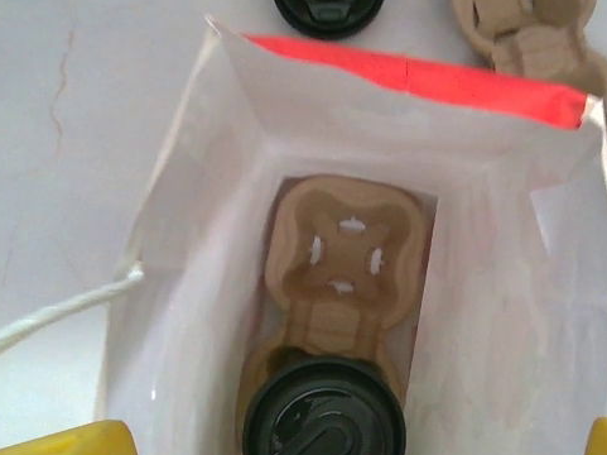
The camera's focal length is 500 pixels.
Query: Keeping the brown cardboard carrier where it is, which way must the white paper bag near (200,272) be moved to reach it, right or left?
Result: right
Query: Compared to the takeout coffee, which way vertically is the brown cardboard carrier in the image, down or up?
Result: up
Query: Compared to the takeout coffee, is the white paper bag near (200,272) down or up on screen?
Result: up
Query: Seen from the camera, does the white paper bag near (200,272) have to move closer or farther to get over to the brown cardboard carrier?
Result: farther
Query: In the wrist camera image, does the white paper bag near (200,272) need to be moved right or left to be at the takeout coffee?
Result: right
Query: To get the brown cardboard carrier over to the takeout coffee, would it have to move closer to the camera or farther from the camera?
Result: closer
